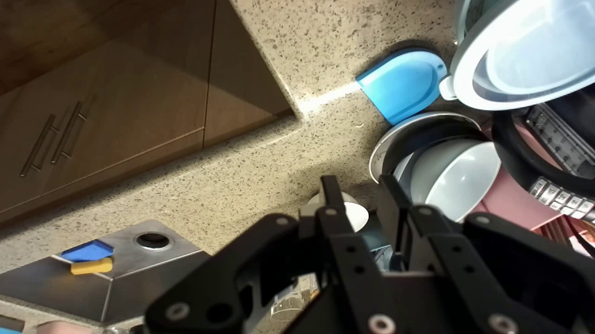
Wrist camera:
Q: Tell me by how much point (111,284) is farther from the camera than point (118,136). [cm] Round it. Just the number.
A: 39
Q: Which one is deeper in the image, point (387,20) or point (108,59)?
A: point (108,59)
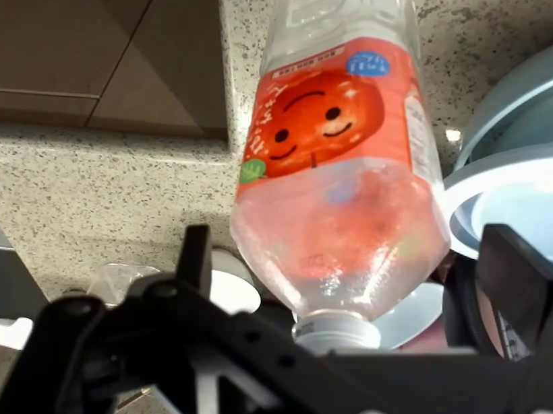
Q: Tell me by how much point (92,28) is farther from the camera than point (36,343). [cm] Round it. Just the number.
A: 63
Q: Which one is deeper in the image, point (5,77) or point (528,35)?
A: point (5,77)
